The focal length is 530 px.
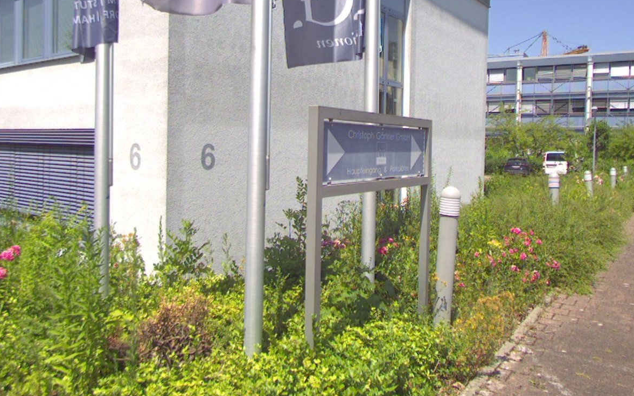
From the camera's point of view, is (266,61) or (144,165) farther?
(144,165)

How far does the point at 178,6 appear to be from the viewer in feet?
11.0

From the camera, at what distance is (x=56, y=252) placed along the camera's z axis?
978cm

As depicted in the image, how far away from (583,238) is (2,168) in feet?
36.2

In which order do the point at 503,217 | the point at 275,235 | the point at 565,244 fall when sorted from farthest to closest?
the point at 275,235
the point at 503,217
the point at 565,244

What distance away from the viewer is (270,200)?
3.18 meters

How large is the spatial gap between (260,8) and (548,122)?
4356cm

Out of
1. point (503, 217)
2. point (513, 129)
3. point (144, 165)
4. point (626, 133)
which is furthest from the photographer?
point (513, 129)

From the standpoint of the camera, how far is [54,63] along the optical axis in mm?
9497

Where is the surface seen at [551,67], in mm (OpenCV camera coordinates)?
(23710, -12773, 54266)

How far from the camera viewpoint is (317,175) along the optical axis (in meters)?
2.82

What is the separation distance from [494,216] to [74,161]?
7.19 meters

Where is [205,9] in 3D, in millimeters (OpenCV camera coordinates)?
(-728, -1179, 3375)

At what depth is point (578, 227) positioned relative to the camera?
23.5 ft

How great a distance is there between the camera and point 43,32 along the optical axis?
9939 millimetres

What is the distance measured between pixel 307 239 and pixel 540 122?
121 ft

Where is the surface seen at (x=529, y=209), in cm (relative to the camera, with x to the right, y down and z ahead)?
(314, 16, 807)

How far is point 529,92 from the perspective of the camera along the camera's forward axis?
50954 mm

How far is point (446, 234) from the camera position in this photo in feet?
21.6

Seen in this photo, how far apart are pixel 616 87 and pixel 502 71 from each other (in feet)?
32.5

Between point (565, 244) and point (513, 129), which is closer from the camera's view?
point (565, 244)

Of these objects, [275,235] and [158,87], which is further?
[275,235]

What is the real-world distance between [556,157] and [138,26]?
31841 millimetres
